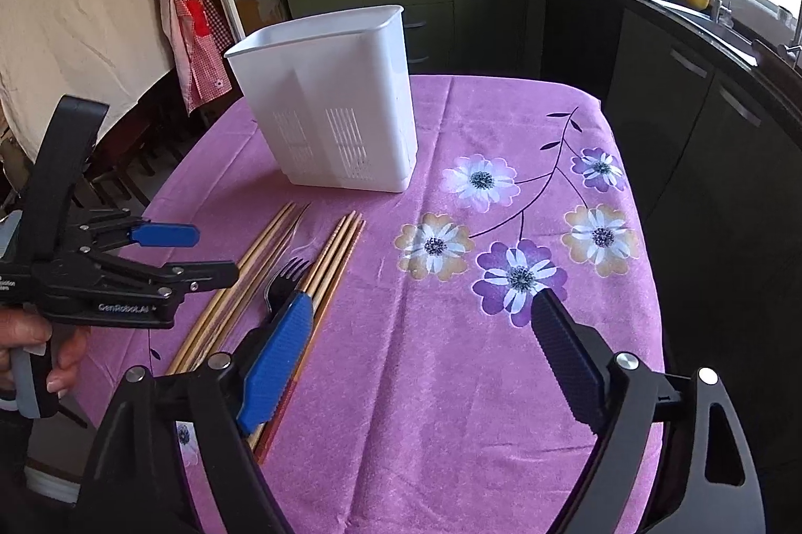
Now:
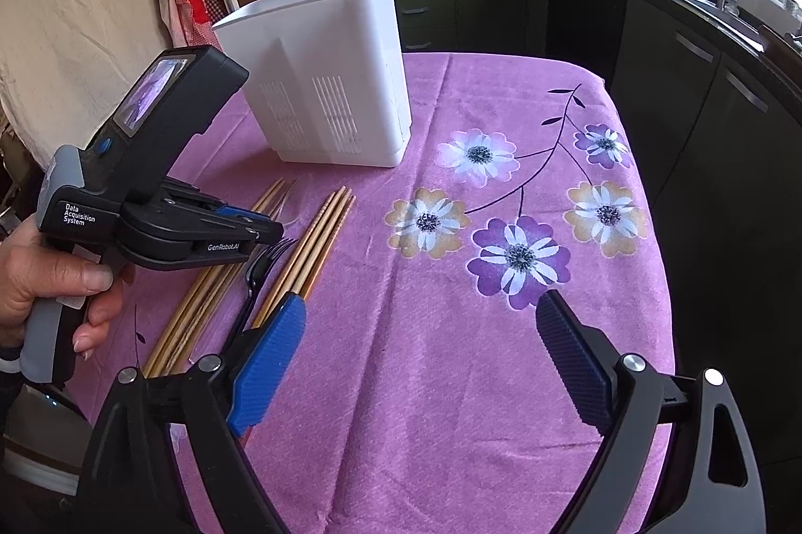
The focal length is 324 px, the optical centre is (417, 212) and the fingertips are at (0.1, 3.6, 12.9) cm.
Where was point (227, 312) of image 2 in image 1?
[245, 329]
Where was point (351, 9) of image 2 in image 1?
[365, 46]
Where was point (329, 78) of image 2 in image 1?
[342, 110]
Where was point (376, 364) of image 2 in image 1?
[390, 379]
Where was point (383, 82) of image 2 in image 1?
[393, 114]
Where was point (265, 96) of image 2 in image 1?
[277, 123]
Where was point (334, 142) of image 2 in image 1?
[344, 168]
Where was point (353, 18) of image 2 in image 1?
[367, 55]
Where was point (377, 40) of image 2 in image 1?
[389, 75]
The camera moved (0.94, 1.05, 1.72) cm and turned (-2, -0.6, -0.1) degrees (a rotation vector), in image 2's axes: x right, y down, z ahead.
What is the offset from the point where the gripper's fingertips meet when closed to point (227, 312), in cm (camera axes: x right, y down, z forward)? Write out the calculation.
Match in image 1: (245, 329)
Lens distortion: too large to triangulate
Estimated depth ≈ 21.2 cm
Right of the camera ≈ -14.8 cm
Down from the camera ≈ 7.8 cm
Offset = (right, down, depth) − fingertips = (-14.8, 7.8, 21.2) − (0.1, 3.6, 12.9) = (-14.9, 4.2, 8.3) cm
Between the fingers? no
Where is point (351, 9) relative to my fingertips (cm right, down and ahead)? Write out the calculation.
Match in image 1: (365, 46)
Lens distortion: too large to triangulate
Estimated depth ≈ 16.7 cm
Right of the camera ≈ -4.0 cm
Down from the camera ≈ -12.4 cm
Offset = (right, down, depth) − fingertips = (-4.0, -12.4, 16.7) − (0.1, 3.6, 12.9) = (-4.1, -16.0, 3.8) cm
Between the fingers? no
